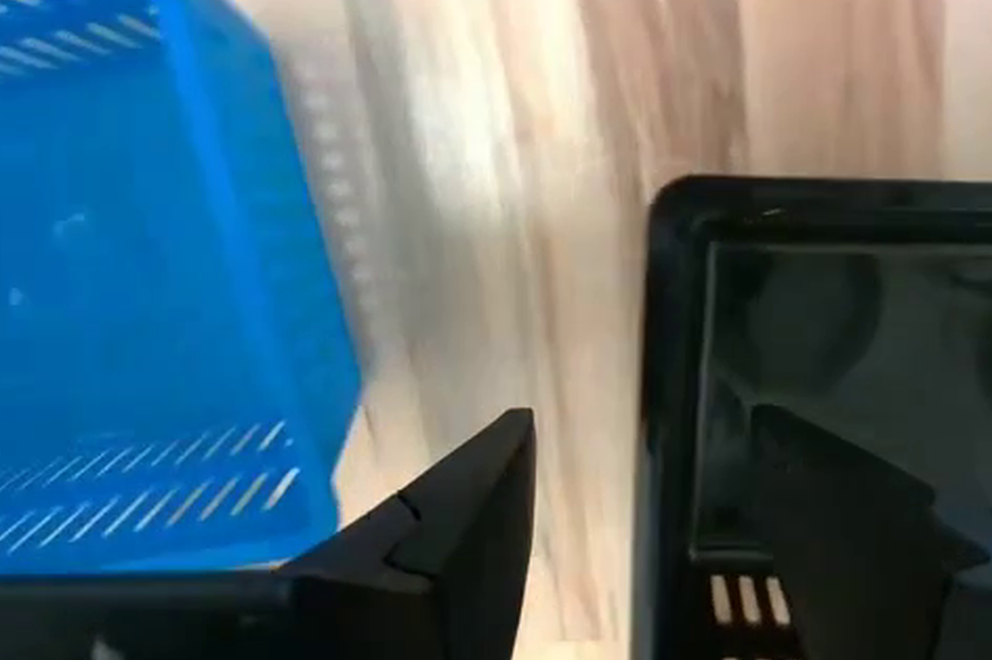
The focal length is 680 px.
<question>Whether the blue basket at column 131, row 385 is to the gripper's right. (Y/N)</question>
<answer>N.</answer>
<question>How far forward of the tool tip is the blue basket at column 131, row 385, along the tool axis? (in meters) Reply in plain English.</question>
<answer>Estimated 0.062 metres.</answer>
